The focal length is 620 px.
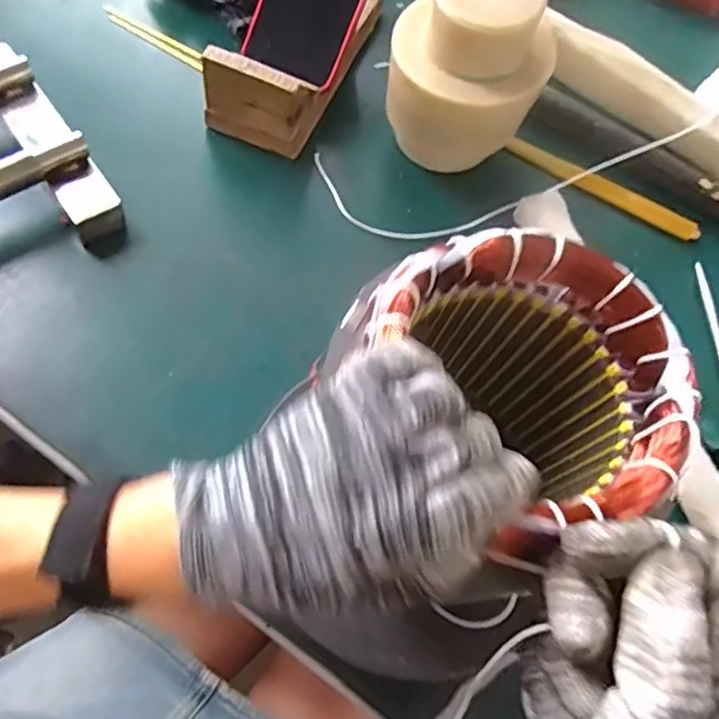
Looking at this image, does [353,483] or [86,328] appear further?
[86,328]

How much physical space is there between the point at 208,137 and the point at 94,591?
0.398 meters

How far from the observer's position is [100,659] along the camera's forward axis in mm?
481

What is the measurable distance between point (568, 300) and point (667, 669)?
0.557ft

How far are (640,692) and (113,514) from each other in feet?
0.629

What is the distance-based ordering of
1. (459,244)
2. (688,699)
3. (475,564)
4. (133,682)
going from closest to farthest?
(688,699) < (475,564) < (459,244) < (133,682)

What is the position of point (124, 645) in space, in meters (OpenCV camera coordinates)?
(-0.201, 0.244, 0.495)

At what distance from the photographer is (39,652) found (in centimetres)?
49.3

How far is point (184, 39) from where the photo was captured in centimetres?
59.4

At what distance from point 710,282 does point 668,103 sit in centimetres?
14.5

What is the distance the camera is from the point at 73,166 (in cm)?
44.1

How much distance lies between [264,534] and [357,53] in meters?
0.483

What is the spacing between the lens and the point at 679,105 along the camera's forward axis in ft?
1.769

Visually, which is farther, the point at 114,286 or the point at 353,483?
the point at 114,286

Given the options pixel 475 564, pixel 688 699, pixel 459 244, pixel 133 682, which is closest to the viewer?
pixel 688 699

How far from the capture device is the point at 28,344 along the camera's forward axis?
407 mm

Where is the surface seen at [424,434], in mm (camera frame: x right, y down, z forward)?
(20, 26, 218)

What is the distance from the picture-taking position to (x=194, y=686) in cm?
49.4

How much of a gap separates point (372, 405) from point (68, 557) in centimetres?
13.6

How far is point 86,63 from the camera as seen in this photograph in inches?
21.06

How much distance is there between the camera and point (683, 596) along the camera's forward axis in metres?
0.195

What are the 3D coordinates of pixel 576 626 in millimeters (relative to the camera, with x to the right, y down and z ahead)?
(67, 86, 210)

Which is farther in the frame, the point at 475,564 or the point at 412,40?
the point at 412,40
